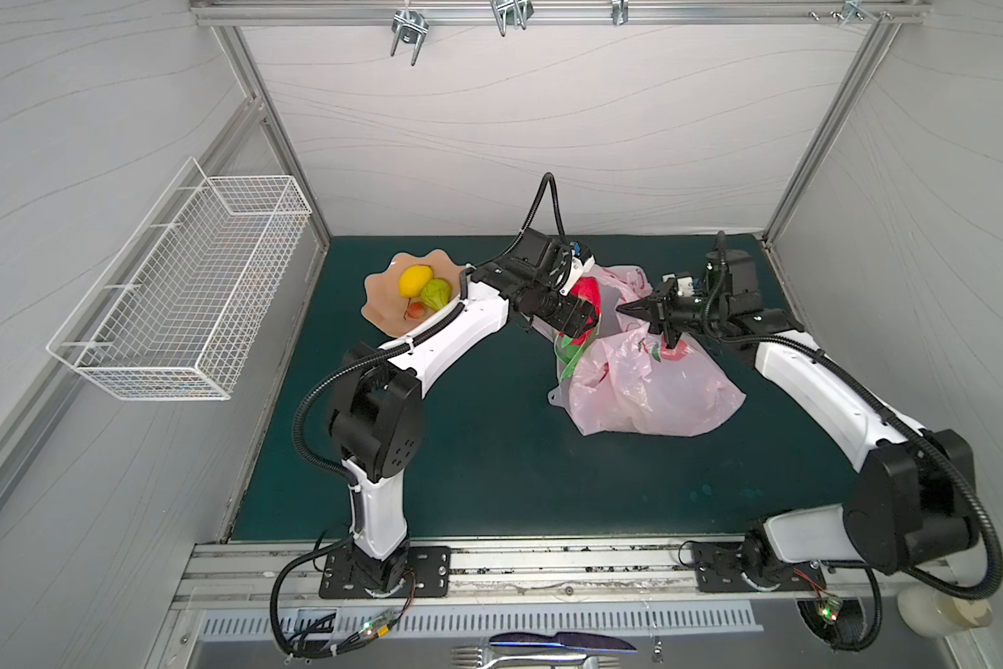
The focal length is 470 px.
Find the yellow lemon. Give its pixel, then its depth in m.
(411, 282), 1.084 m
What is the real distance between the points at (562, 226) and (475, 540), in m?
0.552
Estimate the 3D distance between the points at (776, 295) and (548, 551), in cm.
79.2
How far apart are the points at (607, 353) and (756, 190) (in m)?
0.695
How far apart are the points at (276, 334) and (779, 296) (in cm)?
119.9
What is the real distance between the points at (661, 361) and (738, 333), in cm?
18.5
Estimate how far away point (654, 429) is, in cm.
82.5
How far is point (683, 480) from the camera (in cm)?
86.6
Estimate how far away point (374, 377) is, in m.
0.523
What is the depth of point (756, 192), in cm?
118.3
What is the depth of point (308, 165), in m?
1.099
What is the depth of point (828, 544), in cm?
54.8
